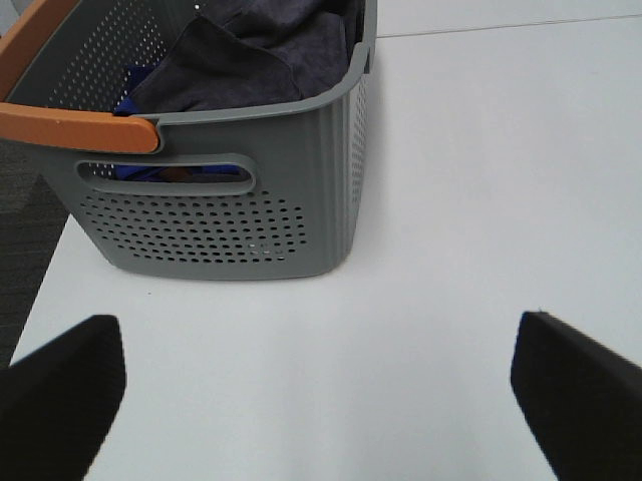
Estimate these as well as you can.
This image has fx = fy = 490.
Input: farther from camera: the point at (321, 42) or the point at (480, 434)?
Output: point at (321, 42)
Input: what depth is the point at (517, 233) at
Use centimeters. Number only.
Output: 44.6
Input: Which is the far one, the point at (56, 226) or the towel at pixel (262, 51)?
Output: point at (56, 226)
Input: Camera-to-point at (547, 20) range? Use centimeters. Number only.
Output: 68.3
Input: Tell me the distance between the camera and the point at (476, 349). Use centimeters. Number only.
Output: 37.7
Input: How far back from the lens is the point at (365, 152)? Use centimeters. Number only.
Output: 53.4
